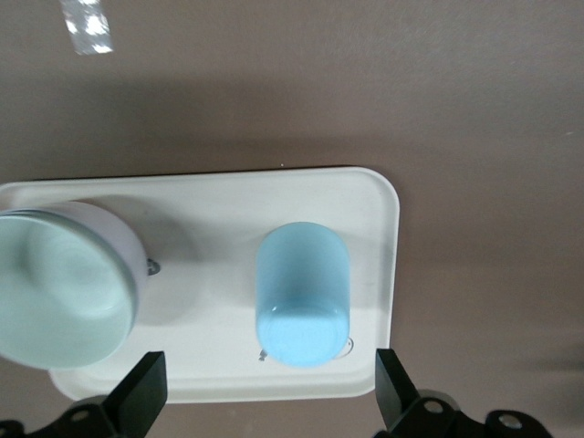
Using the white bowl at pixel column 74, row 269 as the anchor, say whether the blue cup is right or left of it in the image.
right
Should the gripper move up or down in the image if it needs to get closer to the white bowl at pixel column 74, row 269?
up
Considering only vertical motion in the image, which direction moves the gripper toward the blue cup?
up
